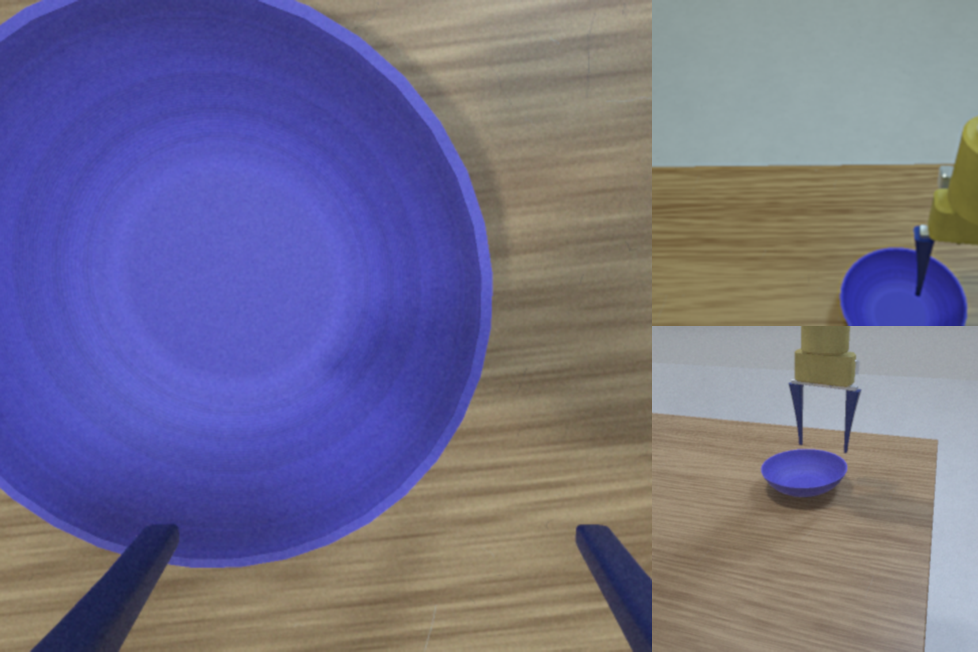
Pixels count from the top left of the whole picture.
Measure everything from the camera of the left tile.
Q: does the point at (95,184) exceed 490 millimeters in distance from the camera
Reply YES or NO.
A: NO
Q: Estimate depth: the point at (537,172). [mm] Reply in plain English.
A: It's about 198 millimeters away.
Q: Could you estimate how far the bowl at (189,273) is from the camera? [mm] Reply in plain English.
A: Estimated at 214 millimeters.
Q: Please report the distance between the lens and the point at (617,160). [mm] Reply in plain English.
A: The depth is 194 millimeters.
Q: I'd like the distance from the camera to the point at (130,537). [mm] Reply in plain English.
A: Somewhere near 198 millimeters.
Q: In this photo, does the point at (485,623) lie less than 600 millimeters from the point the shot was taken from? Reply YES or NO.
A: YES
